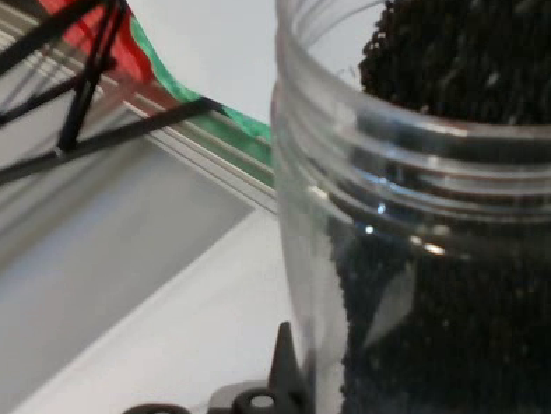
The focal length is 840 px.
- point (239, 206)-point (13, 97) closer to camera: Point (239, 206)
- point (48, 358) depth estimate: 87cm
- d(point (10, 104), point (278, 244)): 56cm
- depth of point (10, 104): 123cm
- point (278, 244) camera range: 87cm
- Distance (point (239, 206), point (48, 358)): 26cm
